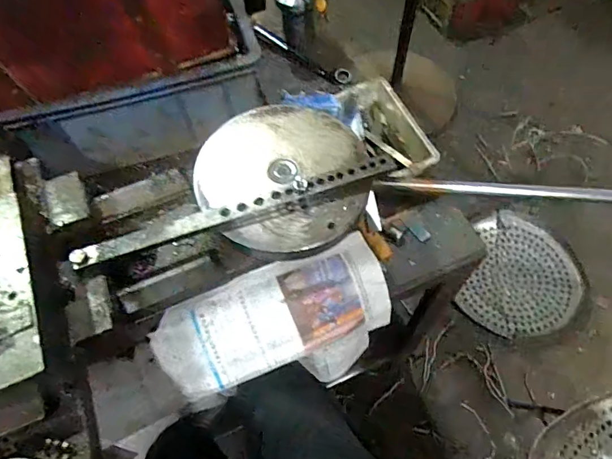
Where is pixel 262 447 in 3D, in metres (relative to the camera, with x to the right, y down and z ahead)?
(-0.052, 0.261, 0.530)

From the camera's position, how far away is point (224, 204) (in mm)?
464

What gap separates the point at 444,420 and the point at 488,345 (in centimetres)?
24.0

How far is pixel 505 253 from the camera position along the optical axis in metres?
1.346

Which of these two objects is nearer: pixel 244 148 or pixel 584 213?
pixel 244 148

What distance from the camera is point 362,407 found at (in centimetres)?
115.5

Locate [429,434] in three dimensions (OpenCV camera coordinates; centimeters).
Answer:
(32.3, 53.6, 116.3)

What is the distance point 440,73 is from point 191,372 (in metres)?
1.770

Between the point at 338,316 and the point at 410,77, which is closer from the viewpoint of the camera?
the point at 338,316

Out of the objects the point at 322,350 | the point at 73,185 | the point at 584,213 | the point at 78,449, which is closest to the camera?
the point at 78,449

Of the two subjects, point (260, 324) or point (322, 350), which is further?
point (322, 350)

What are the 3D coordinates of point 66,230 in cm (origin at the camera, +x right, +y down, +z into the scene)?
(-24.5, 0.1, 45.5)

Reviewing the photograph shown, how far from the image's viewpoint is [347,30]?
65.30 inches

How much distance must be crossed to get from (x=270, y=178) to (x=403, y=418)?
0.931 m

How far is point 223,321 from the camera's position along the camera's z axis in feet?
1.689

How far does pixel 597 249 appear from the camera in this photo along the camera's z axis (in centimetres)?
131.9

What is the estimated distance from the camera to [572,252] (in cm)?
132.8

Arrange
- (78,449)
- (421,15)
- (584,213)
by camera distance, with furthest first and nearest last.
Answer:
(421,15) → (584,213) → (78,449)

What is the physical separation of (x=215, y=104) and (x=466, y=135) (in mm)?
1228

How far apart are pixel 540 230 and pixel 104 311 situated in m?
1.304

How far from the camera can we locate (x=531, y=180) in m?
1.565

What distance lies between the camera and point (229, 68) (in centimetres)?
59.2

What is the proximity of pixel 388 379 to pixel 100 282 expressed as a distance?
0.935m
